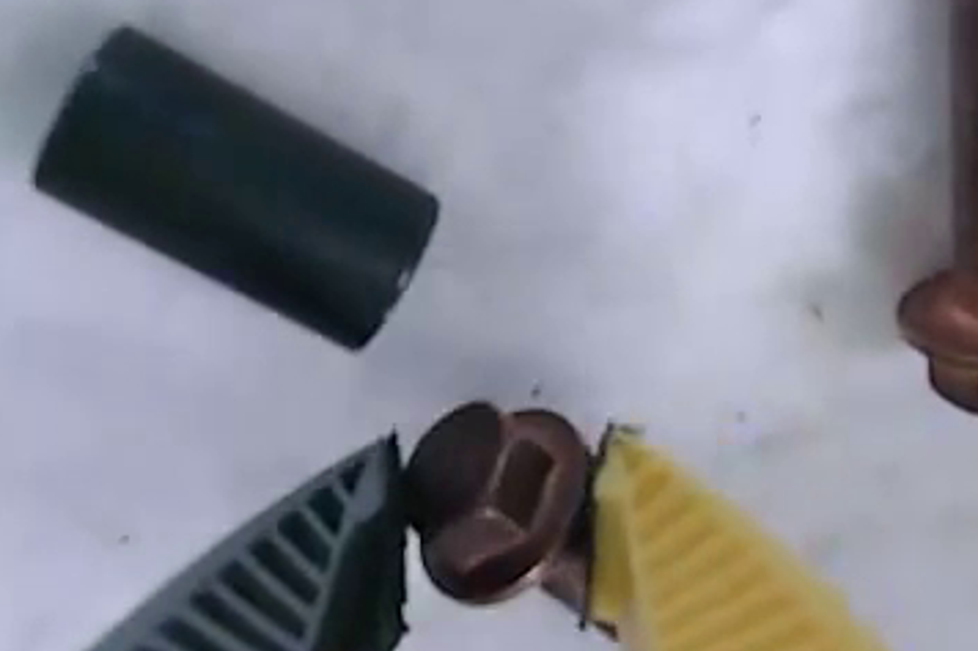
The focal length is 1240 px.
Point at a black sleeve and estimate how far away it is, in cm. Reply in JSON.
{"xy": [237, 182], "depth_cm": 11.6}
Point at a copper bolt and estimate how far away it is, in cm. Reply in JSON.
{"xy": [498, 498], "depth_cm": 11.8}
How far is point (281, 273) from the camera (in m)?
0.120
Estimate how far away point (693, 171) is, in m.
0.130
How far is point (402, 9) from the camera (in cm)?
12.3
